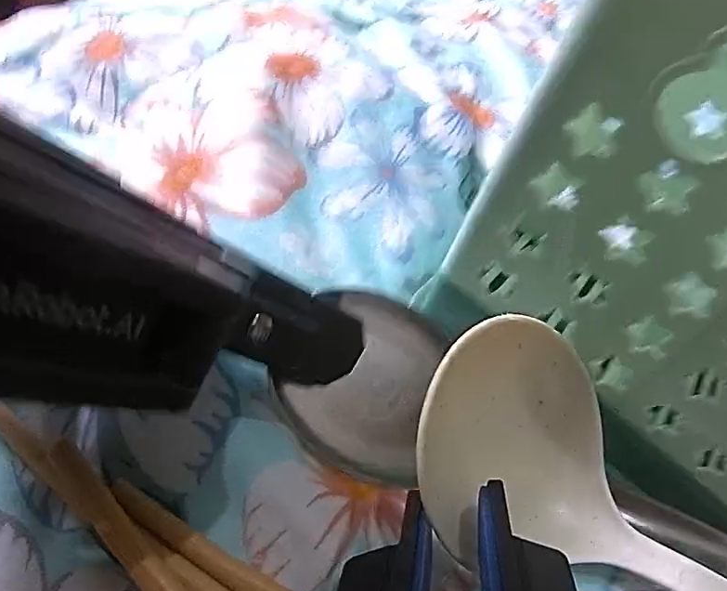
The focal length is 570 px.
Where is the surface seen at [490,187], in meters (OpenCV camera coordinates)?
(0.029, -0.026, 0.131)

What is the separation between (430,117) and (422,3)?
0.403 feet

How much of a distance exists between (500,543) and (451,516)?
0.073 feet

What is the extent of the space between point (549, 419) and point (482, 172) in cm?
11.0

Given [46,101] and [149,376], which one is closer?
[149,376]

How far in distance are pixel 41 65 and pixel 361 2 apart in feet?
0.53

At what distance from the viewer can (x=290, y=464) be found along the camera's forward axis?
122mm

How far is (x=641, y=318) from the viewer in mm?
121

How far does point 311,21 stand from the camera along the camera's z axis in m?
0.23

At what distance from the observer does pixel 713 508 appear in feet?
0.43

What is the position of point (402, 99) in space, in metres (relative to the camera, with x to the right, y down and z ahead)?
(0.013, -0.075, 0.210)

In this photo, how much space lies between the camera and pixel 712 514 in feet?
0.43

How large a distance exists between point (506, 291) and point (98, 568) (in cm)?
11.6

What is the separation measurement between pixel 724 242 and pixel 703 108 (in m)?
0.03

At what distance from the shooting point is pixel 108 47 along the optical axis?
0.19 m

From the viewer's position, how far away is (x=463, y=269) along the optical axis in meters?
0.15

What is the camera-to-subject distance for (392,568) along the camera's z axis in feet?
0.28

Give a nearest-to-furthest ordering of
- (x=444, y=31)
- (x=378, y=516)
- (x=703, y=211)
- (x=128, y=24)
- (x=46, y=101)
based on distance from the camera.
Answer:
(x=703, y=211), (x=378, y=516), (x=46, y=101), (x=128, y=24), (x=444, y=31)

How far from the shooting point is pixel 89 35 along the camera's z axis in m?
0.19

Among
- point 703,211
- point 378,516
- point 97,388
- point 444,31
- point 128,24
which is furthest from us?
point 444,31

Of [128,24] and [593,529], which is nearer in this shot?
[593,529]

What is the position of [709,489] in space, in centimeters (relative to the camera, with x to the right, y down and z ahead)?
(9.4, 5.2, 12.9)

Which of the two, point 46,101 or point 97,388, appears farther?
point 46,101
